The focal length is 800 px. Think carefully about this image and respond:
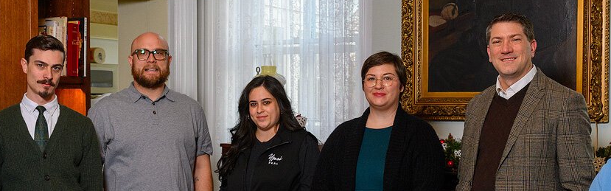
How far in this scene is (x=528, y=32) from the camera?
9.41ft

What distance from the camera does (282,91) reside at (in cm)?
312

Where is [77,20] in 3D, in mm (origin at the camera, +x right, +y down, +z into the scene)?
(-1219, -402, 4231)

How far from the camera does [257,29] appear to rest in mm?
5756

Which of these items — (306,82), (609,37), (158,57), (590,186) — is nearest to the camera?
(590,186)

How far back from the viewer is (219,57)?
19.4ft

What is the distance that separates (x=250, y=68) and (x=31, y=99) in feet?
9.92

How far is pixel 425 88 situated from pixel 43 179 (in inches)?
110

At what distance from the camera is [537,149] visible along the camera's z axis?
9.04 ft

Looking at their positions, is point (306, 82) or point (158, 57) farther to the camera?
point (306, 82)

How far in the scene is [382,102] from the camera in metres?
3.00

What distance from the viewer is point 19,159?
2755 mm

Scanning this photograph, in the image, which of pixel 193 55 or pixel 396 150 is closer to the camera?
pixel 396 150

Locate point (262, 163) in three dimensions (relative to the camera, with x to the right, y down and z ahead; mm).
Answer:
(-164, 258, 3063)

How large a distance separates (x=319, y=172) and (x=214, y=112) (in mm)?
2950

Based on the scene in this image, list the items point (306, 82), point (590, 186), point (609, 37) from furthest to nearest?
point (306, 82)
point (609, 37)
point (590, 186)

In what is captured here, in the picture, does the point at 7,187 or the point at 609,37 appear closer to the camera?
the point at 7,187

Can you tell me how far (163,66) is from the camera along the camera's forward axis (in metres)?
3.25

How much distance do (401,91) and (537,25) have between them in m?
1.82

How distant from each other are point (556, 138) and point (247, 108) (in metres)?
1.16

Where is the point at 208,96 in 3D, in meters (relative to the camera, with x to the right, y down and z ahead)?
(-0.73, 0.01, 5.94)

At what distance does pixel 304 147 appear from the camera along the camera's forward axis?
3.10 meters

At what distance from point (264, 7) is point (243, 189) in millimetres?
2823
